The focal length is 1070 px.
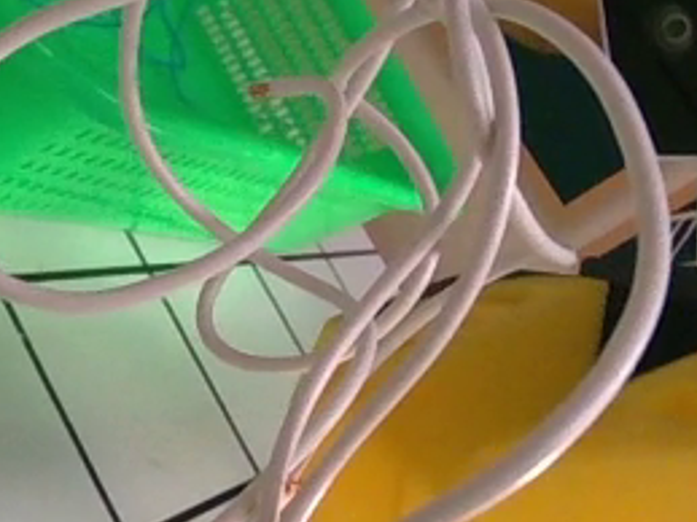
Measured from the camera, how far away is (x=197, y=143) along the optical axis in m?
0.316

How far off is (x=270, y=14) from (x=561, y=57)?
230 mm

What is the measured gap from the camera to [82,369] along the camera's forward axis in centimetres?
37.0

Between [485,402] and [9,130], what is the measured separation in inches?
7.99

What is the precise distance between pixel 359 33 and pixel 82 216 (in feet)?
0.837

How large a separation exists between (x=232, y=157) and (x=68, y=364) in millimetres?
96

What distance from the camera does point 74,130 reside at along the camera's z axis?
1.022 feet

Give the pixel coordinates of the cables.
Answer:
(442, 12)

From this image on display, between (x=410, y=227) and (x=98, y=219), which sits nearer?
(x=98, y=219)

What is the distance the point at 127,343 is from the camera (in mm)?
404

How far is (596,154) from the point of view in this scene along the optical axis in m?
0.743

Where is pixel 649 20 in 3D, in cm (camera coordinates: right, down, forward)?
(4.7, -3.8, 17.5)

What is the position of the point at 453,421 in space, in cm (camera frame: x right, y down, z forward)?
(1.3, 2.1, 14.1)

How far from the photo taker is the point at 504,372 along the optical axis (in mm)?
148

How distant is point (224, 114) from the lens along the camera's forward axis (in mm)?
598

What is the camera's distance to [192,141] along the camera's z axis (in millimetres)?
313
